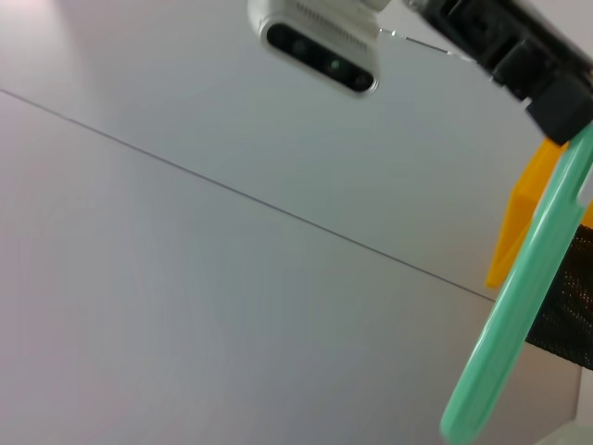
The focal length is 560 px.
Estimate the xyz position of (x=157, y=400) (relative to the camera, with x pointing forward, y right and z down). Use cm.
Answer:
(50.7, -11.9, 15.7)

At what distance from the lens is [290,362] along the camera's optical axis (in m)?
0.540

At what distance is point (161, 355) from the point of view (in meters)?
0.533

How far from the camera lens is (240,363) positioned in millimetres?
535

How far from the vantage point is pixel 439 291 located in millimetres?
608

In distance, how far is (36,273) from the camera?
22.63 inches

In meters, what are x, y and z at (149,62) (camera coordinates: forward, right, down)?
(0.806, -0.199, -0.231)

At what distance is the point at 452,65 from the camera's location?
2.860 ft

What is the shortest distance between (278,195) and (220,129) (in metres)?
0.132

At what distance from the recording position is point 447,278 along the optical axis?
620 mm

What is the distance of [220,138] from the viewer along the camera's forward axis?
723 millimetres

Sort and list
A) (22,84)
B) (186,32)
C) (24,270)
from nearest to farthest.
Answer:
(24,270)
(22,84)
(186,32)

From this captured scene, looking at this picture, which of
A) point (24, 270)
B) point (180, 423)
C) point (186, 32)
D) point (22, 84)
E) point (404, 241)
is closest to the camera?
point (180, 423)

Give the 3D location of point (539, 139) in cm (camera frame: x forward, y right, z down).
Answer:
(78.4, 34.3, -11.8)

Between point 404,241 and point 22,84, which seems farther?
point 22,84

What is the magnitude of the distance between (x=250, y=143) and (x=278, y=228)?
14.1 centimetres

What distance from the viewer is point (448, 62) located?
87.6 cm

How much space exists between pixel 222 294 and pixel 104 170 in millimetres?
223

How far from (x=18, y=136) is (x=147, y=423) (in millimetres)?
399

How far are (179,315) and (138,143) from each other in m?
0.252

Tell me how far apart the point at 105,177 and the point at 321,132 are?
0.920 feet

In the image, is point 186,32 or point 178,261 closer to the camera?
point 178,261

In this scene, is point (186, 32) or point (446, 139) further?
point (186, 32)
